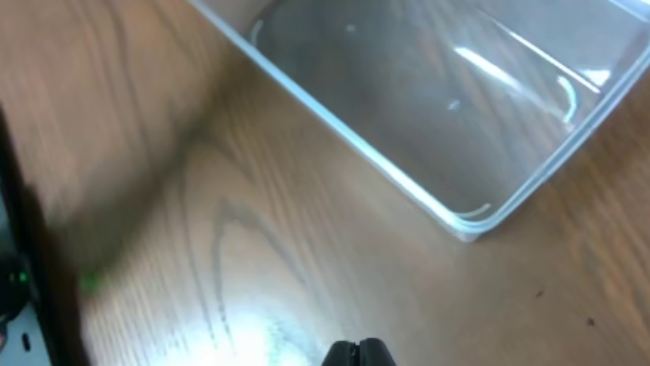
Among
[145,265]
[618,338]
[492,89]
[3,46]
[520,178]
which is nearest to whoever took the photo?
[618,338]

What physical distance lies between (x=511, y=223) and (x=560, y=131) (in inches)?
3.24

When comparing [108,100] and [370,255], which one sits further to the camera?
[108,100]

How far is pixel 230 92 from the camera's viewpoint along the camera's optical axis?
0.445m

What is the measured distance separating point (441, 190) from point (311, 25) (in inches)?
7.71

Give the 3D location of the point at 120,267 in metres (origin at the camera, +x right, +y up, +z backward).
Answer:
(-0.175, -0.073, -0.419)

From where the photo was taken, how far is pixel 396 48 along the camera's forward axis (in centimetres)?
41.7

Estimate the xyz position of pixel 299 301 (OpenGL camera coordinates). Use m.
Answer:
(-0.019, -0.092, -0.371)

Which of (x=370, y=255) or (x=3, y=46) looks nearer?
(x=370, y=255)

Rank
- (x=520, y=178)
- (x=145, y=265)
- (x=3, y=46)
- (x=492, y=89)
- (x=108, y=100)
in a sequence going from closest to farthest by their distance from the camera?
1. (x=520, y=178)
2. (x=492, y=89)
3. (x=145, y=265)
4. (x=108, y=100)
5. (x=3, y=46)

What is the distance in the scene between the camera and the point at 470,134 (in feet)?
1.239

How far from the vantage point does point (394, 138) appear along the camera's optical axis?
1.287 ft

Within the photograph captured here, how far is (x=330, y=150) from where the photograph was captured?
1.322 ft

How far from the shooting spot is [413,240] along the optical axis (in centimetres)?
36.3

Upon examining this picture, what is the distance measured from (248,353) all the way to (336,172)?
0.520 feet

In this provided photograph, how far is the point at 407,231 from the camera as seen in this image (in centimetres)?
36.7

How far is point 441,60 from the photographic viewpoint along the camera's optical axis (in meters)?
0.403

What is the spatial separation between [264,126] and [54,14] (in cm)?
28.9

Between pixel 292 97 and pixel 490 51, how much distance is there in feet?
0.565

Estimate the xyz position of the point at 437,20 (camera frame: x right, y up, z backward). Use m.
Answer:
(0.098, 0.141, -0.416)

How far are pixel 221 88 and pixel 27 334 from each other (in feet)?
0.859

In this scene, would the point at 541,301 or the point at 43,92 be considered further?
the point at 43,92

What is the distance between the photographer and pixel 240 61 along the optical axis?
0.453 meters
